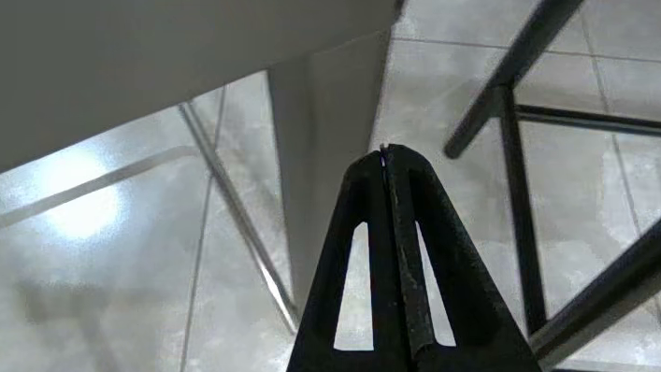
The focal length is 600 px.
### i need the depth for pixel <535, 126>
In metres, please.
about 0.932 meters

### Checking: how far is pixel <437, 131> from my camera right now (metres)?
about 0.910 meters

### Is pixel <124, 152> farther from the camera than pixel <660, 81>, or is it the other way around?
pixel <660, 81>

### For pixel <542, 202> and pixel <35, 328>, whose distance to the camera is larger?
pixel <542, 202>

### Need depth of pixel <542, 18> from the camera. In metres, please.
about 0.619 meters

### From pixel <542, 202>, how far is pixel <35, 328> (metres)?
about 0.683 meters

